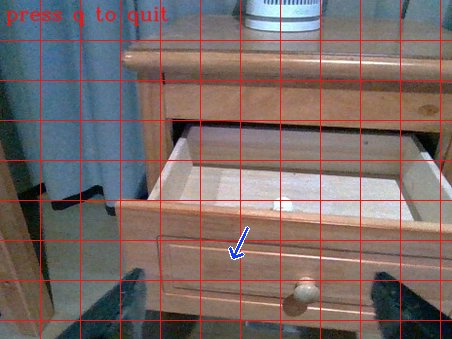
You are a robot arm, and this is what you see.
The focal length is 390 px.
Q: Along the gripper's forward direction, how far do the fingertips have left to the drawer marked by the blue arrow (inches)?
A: 8.8 inches
